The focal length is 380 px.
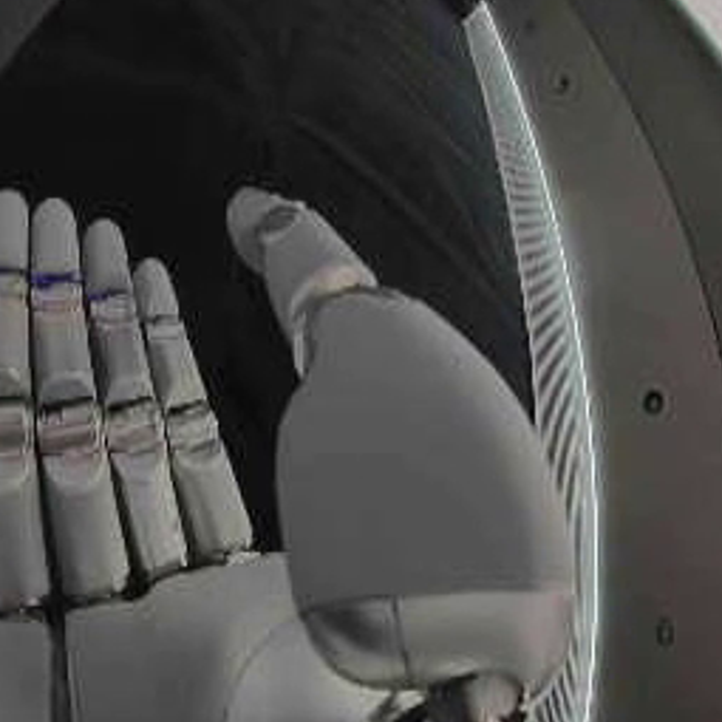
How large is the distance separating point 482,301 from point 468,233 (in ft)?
0.76

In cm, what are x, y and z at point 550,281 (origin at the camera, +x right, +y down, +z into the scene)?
(94.7, -29.4, 178.0)

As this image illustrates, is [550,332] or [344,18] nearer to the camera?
[344,18]

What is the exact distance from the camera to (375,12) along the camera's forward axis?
1.39 m

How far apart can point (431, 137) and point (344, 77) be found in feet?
1.65

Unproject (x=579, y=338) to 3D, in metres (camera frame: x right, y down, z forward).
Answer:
(1.007, -0.070, 1.632)

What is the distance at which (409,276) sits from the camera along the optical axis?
1088mm

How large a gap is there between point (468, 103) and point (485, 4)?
112.2 centimetres

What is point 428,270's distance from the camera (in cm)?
117.6

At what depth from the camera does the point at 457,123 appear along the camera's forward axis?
5.708ft

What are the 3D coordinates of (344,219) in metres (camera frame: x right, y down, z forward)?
(-0.035, -0.283, 0.924)

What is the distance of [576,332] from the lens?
164.8 cm

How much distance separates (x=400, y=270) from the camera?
106.3 centimetres

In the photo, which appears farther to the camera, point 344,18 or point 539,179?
point 539,179

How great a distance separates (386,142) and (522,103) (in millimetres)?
1449

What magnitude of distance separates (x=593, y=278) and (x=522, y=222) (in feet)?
1.63

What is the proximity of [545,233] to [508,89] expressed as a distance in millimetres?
906

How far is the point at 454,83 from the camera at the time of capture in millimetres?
1887

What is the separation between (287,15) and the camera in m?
0.94

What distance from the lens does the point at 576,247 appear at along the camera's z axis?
1.71 m
